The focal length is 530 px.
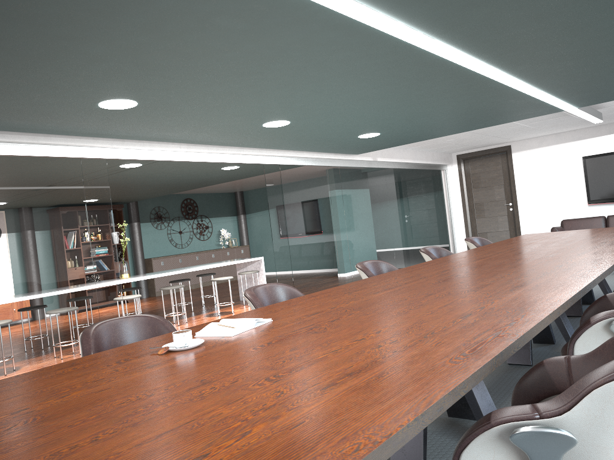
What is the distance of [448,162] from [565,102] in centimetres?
481

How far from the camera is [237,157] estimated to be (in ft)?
19.2

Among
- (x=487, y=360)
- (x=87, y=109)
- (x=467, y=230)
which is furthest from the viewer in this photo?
(x=467, y=230)

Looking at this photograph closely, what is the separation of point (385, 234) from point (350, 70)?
5.10 metres

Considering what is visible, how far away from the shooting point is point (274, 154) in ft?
20.5

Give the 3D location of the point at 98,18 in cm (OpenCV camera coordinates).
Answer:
(-86, -87, 219)

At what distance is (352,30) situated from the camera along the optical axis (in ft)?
8.78

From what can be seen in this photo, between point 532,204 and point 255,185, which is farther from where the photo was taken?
point 255,185

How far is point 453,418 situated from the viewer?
276 cm

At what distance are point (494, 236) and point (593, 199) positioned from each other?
1.81 m

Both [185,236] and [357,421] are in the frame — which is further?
[185,236]

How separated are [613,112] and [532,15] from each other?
18.7 feet

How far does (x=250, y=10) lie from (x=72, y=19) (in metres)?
0.73

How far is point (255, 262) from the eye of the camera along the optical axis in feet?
28.2

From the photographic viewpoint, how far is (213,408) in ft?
3.78

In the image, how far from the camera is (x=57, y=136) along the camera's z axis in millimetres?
4214

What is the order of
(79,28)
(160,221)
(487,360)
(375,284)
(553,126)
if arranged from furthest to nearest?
(160,221) > (553,126) > (375,284) > (79,28) > (487,360)

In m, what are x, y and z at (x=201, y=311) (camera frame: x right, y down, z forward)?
(-1.62, 1.24, 8.12)

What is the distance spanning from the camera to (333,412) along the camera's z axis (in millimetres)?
1039

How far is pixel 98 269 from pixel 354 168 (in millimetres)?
4268

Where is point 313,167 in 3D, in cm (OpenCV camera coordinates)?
(8, -82, 697)

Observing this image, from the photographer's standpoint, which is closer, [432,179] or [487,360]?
[487,360]

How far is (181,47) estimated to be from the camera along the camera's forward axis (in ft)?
8.63
